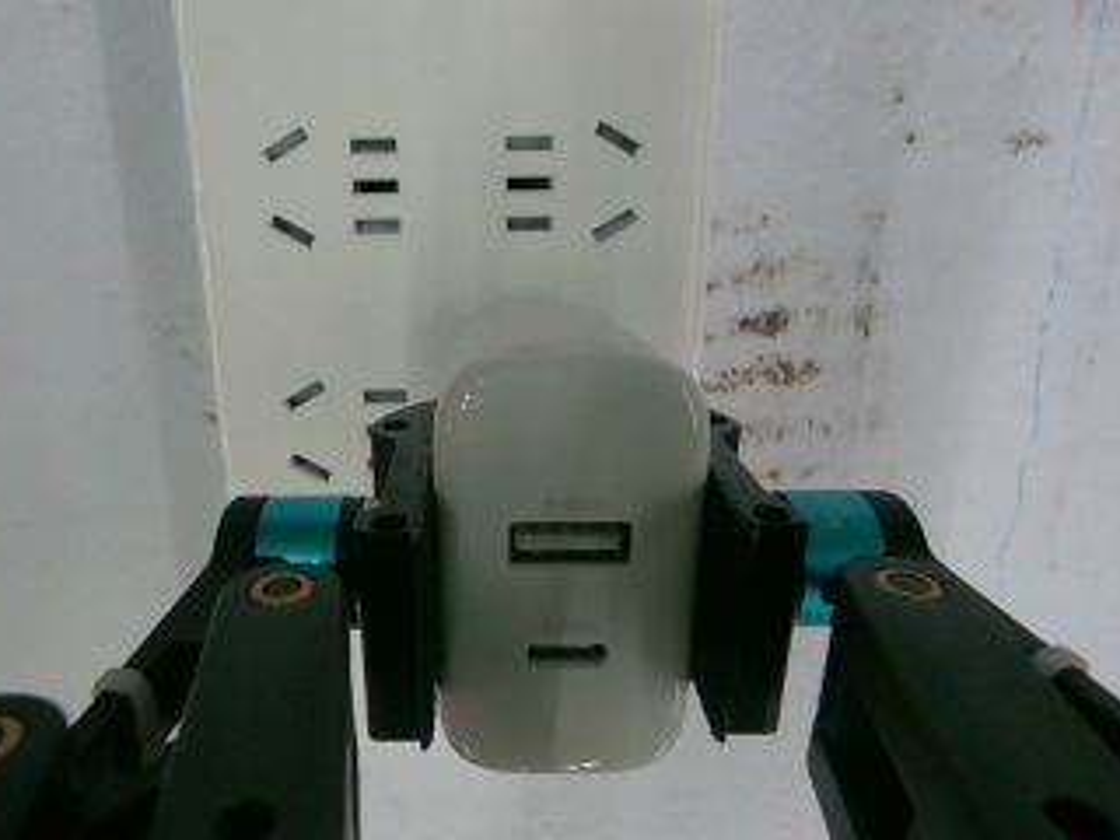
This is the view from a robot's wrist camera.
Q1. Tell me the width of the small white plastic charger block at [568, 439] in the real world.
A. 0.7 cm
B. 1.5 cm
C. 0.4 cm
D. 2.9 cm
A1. D

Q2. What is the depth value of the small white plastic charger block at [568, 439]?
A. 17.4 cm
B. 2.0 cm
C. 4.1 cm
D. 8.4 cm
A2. D

